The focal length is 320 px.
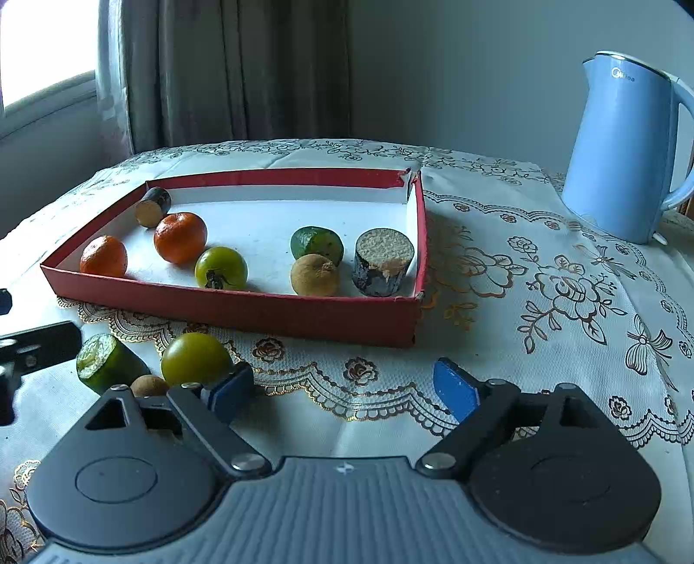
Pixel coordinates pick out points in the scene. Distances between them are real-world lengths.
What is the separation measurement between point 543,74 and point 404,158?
718 millimetres

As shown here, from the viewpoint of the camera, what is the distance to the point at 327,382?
6.25 inches

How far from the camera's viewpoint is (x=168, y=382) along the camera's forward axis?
0.397ft

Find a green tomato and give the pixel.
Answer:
[196,359]

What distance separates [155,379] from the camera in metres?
0.118

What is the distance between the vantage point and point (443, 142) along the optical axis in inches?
39.76

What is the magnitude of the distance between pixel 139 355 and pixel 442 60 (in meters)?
1.142

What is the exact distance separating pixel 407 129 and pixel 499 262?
100.0 centimetres

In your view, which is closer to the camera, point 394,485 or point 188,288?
point 394,485

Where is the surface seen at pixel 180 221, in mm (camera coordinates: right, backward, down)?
(-129, -229, -54)

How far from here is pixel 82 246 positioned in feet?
0.800

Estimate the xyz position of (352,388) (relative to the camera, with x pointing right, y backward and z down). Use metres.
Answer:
(0.004, -0.155, 0.049)

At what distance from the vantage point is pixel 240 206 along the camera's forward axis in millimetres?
317

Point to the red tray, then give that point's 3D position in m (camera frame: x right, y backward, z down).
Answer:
(243, 309), at (-0.054, -0.167, 0.011)

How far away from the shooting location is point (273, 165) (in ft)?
1.422

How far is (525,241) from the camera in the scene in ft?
0.886

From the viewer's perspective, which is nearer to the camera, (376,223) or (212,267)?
(212,267)

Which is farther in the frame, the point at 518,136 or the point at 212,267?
the point at 518,136

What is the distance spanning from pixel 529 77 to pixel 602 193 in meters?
0.726
